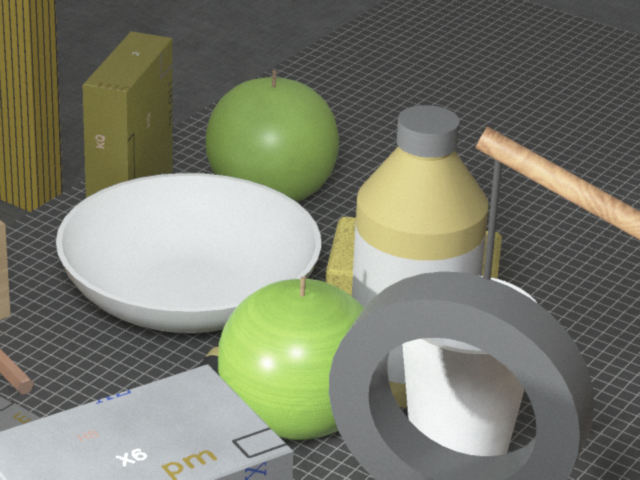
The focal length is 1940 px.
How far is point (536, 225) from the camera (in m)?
1.161
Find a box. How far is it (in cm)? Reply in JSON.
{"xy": [129, 113], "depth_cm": 110.3}
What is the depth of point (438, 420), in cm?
93.4
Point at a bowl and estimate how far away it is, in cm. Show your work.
Position in the image: (184, 248)
Endpoints: (58, 253), (318, 253)
Span in the image = 318 - 58 = 260 px
Physical span ≈ 14.1 cm
Depth = focal length * physical span / span in the image = 1940 * 14.1 / 260 = 105.2 cm
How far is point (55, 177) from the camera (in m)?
2.357
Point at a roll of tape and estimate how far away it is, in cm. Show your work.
Position in the image: (483, 327)
Endpoints: (329, 375), (589, 375)
Span in the image = 589 - 329 = 260 px
Physical span ≈ 11.3 cm
Depth = focal length * physical span / span in the image = 1940 * 11.3 / 260 = 84.3 cm
